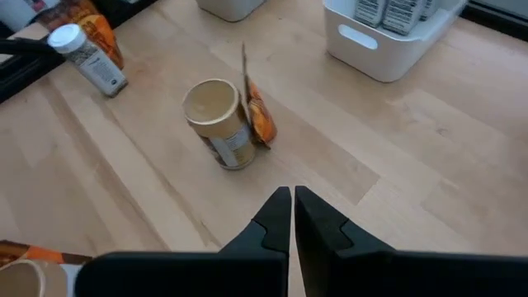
Pushing the tray located at (388, 45) from its left side in the image, would it travel toward the middle or the edge of the photo?
A) the edge
B) the middle

A

Would a gripper nudging the white-capped jar straight to the image's closest side edge push it right or left?
A) right
B) left

B

If the white-capped jar were nudged slightly to the right in the image, would the gap between it and the brown pouch in the photo shrink?
A) no
B) yes

B

If you stood beside the camera facing the same way as the lens, which side is the tray located at (388, 45) on, left or right?
A) right
B) left

A

